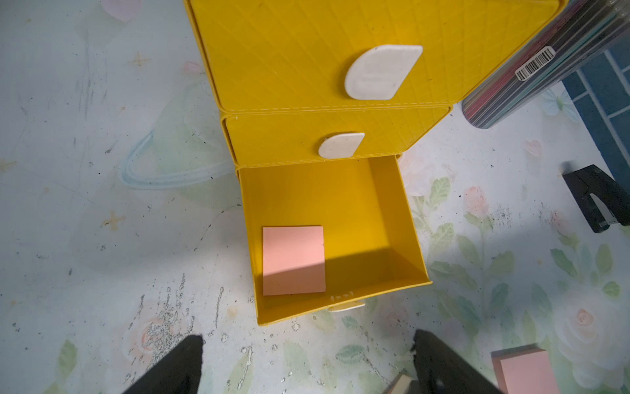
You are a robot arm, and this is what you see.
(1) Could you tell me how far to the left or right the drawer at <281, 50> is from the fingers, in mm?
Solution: Left: 13 millimeters
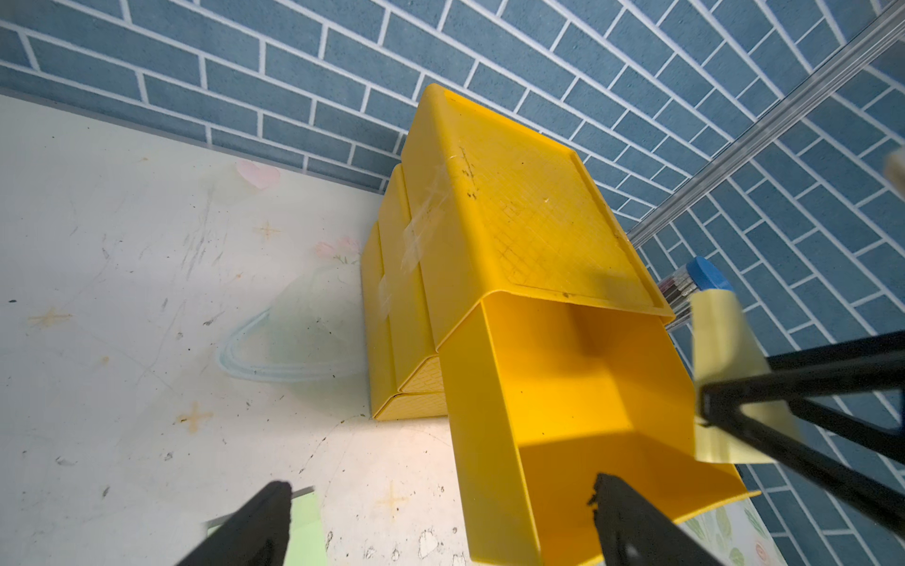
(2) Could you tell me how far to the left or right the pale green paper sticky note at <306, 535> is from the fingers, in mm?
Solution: Left: 111 millimeters
